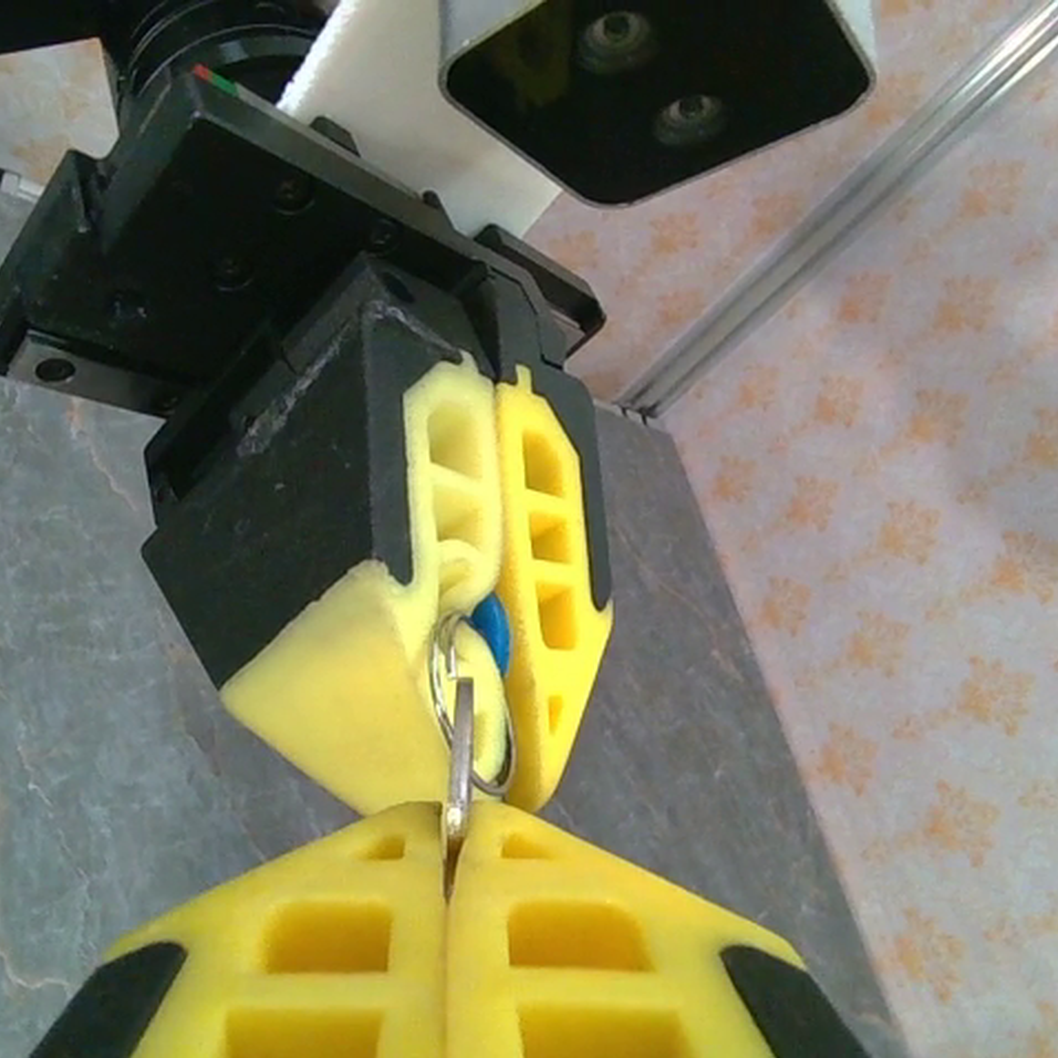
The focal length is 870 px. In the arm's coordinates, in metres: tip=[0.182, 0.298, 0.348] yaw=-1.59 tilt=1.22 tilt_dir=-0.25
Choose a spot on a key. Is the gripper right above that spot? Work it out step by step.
Key: pixel (457, 780)
Going straight down, the gripper lands: below the image
Gap right in the image ≈ -0.004 m
Gap up in the image ≈ 0.004 m
Image right, in the arm's axes = (cos(yaw), sin(yaw)) = (cos(-1.59), sin(-1.59)) = (-0.019, -1.000)
Image up, in the arm's axes = (-sin(yaw), cos(yaw)) = (1.000, -0.019)
Move = gap right · image right + gap up · image up = -0.004 · (-0.019, -1.000) + 0.004 · (1.000, -0.019) = (0.004, 0.004) m
New position = tip + move = (0.182, 0.298) + (0.004, 0.004) = (0.186, 0.302) m
Length of the move = √(0.004² + 0.004²) = 0.006 m
Lined up (within 0.02 m)? 0.006 < 0.02, so yes
